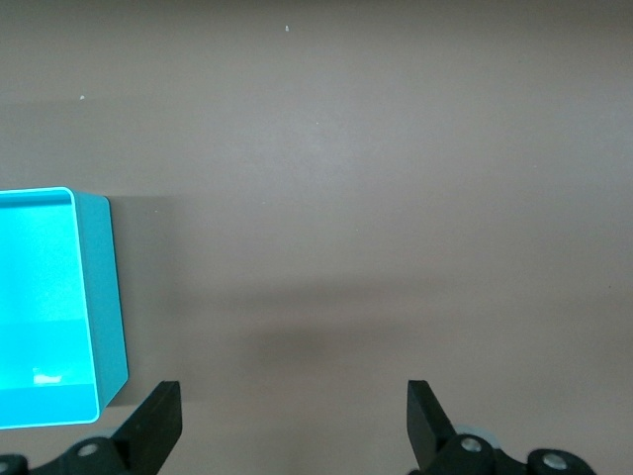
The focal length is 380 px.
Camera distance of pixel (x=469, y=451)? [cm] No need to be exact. Estimated at 10 cm.
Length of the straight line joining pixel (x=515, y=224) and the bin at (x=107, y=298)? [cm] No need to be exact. Around 63 cm, point to point.
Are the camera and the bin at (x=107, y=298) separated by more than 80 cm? No
